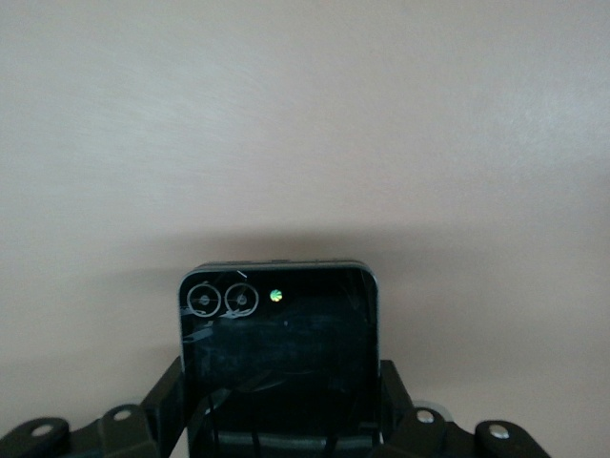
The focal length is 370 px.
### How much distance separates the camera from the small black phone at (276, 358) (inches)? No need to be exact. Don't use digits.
five inches

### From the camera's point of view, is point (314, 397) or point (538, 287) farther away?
point (538, 287)

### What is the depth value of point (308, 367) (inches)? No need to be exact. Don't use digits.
five inches

